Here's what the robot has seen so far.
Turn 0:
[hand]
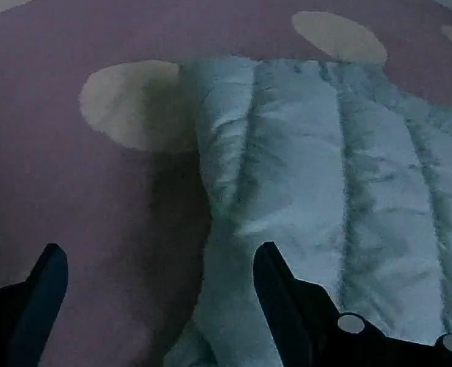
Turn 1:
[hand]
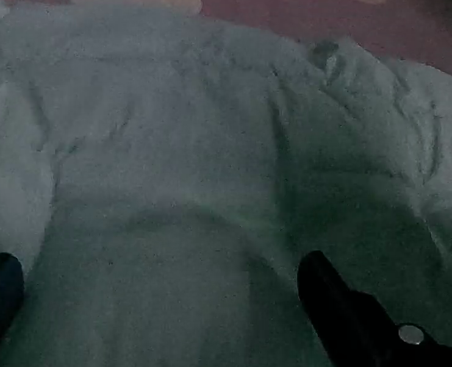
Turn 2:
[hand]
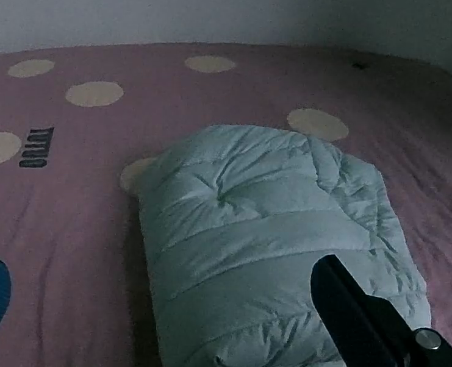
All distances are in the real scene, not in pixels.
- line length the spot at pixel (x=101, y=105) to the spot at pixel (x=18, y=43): 0.406 metres
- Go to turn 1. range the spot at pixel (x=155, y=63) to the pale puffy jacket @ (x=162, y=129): 0.050 metres
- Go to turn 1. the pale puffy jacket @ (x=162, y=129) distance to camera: 0.172 metres
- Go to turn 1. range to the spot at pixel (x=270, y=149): 0.179 metres
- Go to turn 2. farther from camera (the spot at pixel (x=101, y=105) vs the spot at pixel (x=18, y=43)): The spot at pixel (x=18, y=43)
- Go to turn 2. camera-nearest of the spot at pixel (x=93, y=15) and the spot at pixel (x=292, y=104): The spot at pixel (x=292, y=104)
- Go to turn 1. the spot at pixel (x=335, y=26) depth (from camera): 0.328 metres
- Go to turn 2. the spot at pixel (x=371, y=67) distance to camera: 0.906 metres
